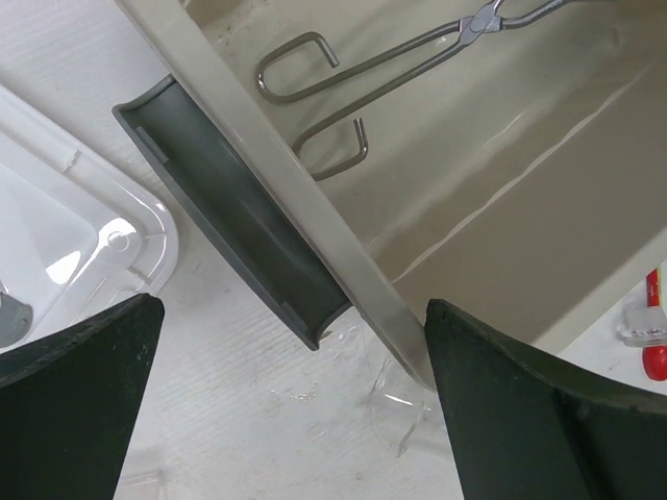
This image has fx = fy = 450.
Input: Find: distance between gripper tips and the white lid at (21, 236). In mm, please. No need to be exact.
Output: 185 millimeters
